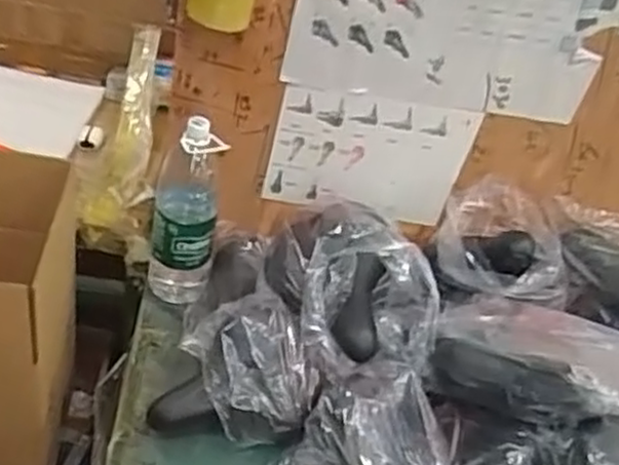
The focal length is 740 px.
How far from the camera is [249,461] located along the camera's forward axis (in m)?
1.045

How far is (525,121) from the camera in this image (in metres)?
1.179

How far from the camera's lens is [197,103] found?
3.834 ft

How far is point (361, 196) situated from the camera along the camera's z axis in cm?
124.9

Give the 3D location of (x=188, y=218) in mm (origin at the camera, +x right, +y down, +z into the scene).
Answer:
(-202, -22, 1216)

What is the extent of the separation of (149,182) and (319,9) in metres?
0.447

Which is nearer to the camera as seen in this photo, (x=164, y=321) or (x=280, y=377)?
(x=280, y=377)

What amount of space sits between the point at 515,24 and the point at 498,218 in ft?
0.920

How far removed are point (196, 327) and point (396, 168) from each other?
1.301 feet

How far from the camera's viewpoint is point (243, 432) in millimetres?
1022

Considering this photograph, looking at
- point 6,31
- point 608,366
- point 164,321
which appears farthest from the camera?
point 6,31

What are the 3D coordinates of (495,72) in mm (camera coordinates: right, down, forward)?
(243, -212, 1138)

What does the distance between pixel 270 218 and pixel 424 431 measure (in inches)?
17.92

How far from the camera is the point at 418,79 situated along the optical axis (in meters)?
1.139

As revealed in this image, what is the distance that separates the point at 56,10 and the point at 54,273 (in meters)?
0.614

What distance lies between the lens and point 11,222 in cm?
119.9

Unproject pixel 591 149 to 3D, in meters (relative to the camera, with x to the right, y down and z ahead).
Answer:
(0.390, -0.109, 1.193)

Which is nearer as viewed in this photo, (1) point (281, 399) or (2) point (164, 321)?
(1) point (281, 399)

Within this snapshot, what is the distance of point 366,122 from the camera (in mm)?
1180

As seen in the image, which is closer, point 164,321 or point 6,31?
point 164,321

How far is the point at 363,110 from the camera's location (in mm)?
1167

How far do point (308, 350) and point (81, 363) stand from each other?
1.287 meters

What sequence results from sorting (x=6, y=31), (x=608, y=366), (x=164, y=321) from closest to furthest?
1. (x=608, y=366)
2. (x=164, y=321)
3. (x=6, y=31)
